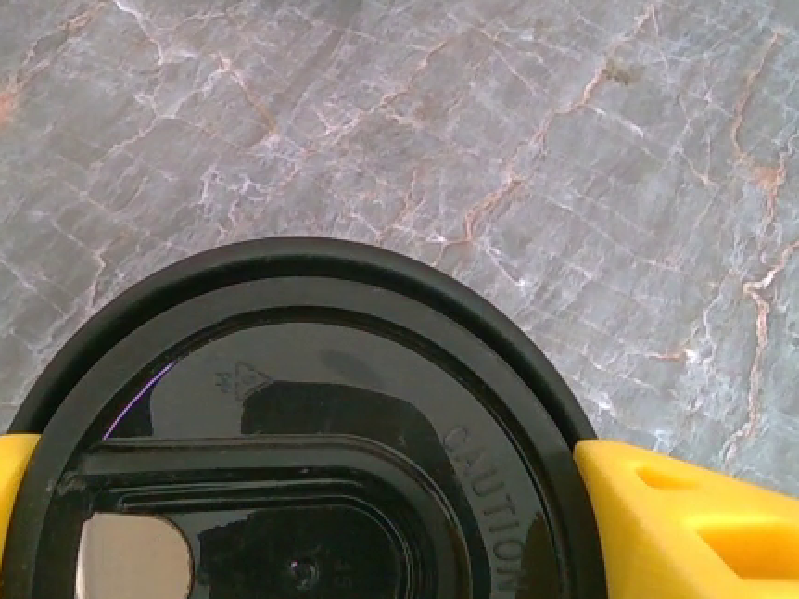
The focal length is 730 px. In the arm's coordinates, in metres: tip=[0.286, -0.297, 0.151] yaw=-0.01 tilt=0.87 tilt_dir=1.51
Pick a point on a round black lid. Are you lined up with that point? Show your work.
Round black lid: at (349, 434)
Going straight down, the gripper lands at: (309, 479)
Offset right in the picture ≈ 0.005 m
Offset up in the picture ≈ 0.005 m
Picture right, in the arm's axes = (cos(yaw), sin(yaw)) = (cos(-0.01), sin(-0.01)) = (1.000, -0.010)
Picture up, in the arm's axes = (-sin(yaw), cos(yaw)) = (0.010, 1.000)
Move = offset right * picture right + offset up * picture up = 0.005 * (1.000, -0.010) + 0.005 * (0.010, 1.000) = (0.005, 0.005) m
New position = tip + move = (0.286, -0.297) + (0.005, 0.005) = (0.291, -0.292) m
Distance to move = sqrt(0.005^2 + 0.005^2) = 0.007 m
Lined up (within 0.02 m)? 0.007 < 0.02, so yes
